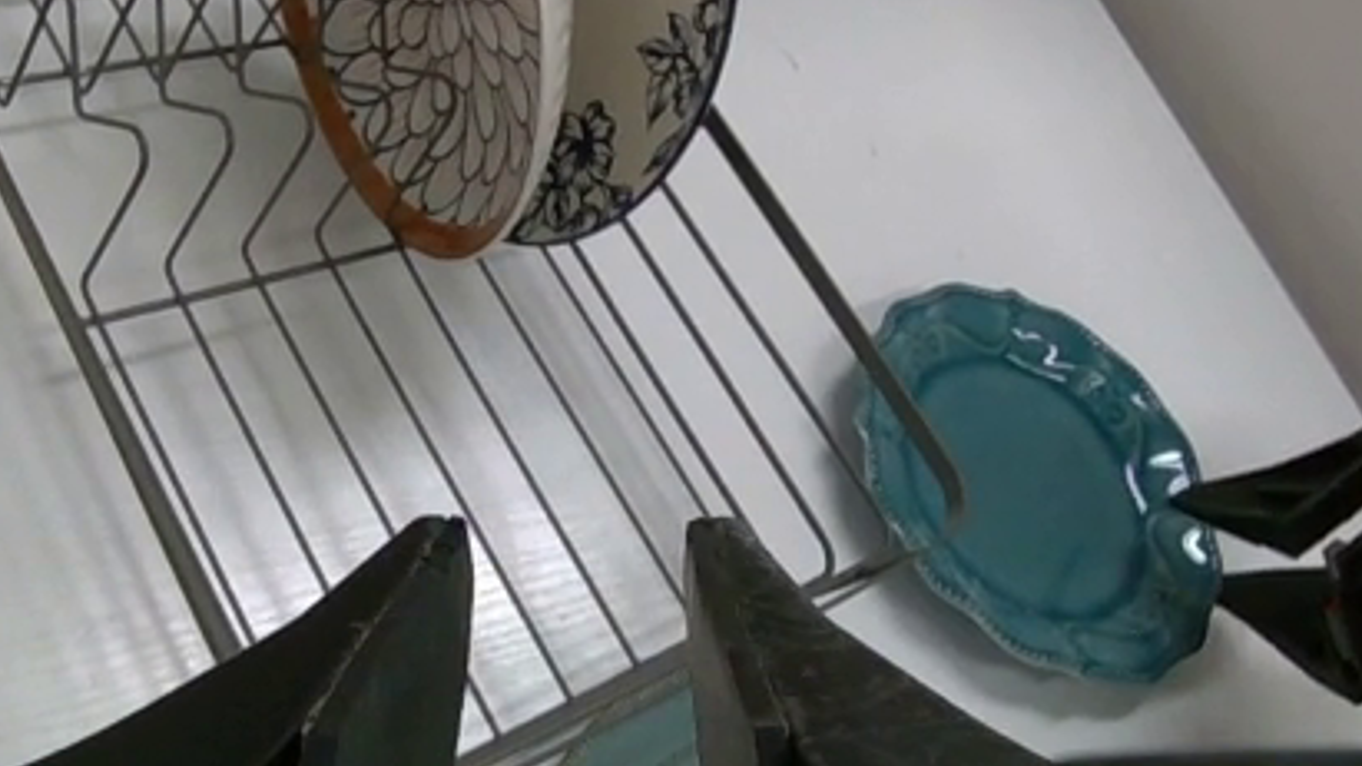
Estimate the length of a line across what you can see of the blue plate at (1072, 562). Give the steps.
Physical size: about 20.2 cm
Opposite edges: (902, 303), (1172, 664)
Size in pixels = sqrt((1172 - 902)^2 + (664 - 303)^2) = 451 px
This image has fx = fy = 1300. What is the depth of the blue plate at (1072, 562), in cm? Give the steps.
Distance = focal length * physical size / size in pixels = 1300 * 20.2 / 451 = 58.2 cm
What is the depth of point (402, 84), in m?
0.502
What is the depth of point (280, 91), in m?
0.554
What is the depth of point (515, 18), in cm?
41.2
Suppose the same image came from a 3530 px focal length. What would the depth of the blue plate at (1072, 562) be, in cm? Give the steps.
Distance = focal length * physical size / size in pixels = 3530 * 20.2 / 451 = 158.1 cm
